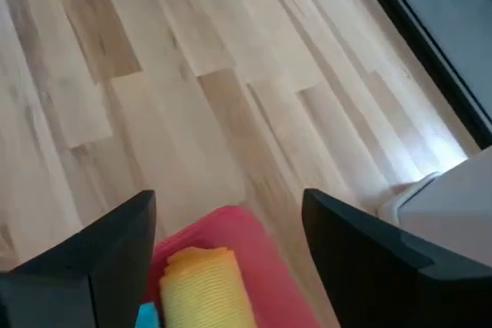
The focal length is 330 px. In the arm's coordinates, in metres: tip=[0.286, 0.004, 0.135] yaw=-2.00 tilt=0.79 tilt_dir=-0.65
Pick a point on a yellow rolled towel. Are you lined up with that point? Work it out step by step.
Yellow rolled towel: pixel (206, 288)
Where the gripper would land, going straight down: (171, 249)
Gap right in the image ≈ 0.015 m
Gap up in the image ≈ -0.026 m
Image right, in the arm's axes = (cos(yaw), sin(yaw)) = (cos(-2.00), sin(-2.00)) = (-0.416, -0.909)
Image up, in the arm's axes = (-sin(yaw), cos(yaw)) = (0.909, -0.416)
Move = gap right · image right + gap up · image up = 0.015 · (-0.416, -0.909) + (-0.026) · (0.909, -0.416) = (-0.030, -0.003) m
New position = tip + move = (0.286, 0.004) + (-0.030, -0.003) = (0.256, 0.001) m
Distance to move = √((-0.030)² + (-0.003)²) = 0.030 m
Lined up (within 0.02 m)? 0.030 ≥ 0.02, so no
